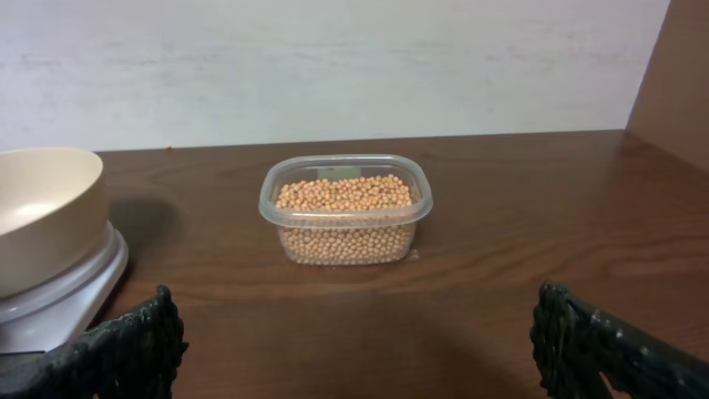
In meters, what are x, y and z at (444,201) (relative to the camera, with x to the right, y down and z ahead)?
(0.117, 0.005, 0.448)

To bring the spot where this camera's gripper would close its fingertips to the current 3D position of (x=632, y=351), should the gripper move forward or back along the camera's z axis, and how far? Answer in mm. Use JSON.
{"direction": "back", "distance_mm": 33}

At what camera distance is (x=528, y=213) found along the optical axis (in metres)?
0.422

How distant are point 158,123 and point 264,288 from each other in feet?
1.280

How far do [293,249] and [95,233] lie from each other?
16.7cm

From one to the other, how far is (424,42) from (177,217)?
428mm

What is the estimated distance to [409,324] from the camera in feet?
0.948

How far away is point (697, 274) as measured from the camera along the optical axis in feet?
1.090

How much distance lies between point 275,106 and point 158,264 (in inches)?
12.29

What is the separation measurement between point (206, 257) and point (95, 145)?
37.4cm

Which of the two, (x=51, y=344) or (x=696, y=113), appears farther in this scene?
(x=696, y=113)

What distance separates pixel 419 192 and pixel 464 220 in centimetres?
10.9

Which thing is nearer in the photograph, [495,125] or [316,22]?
[316,22]

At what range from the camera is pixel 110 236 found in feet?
1.086

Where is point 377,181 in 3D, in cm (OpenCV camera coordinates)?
(2.7, -1.7, 37.2)

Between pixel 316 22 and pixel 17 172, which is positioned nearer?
pixel 17 172

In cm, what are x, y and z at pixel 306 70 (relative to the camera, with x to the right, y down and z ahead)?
(-6.9, -19.5, 55.1)

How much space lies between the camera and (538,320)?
0.291 ft

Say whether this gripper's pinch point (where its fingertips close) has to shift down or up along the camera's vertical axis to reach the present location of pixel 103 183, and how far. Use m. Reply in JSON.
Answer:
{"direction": "up", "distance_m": 0.047}

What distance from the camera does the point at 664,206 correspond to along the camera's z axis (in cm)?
42.9

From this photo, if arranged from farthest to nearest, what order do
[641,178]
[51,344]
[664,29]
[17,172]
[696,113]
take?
[664,29]
[696,113]
[641,178]
[17,172]
[51,344]

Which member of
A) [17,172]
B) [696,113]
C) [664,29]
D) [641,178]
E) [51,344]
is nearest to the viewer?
[51,344]

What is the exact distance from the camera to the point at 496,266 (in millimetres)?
346

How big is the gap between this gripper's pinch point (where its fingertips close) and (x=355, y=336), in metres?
0.199

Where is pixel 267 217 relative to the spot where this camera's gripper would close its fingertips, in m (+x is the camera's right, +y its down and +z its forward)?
(-0.071, -0.018, 0.212)

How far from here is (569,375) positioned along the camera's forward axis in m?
0.075

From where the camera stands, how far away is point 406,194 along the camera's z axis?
13.75 inches
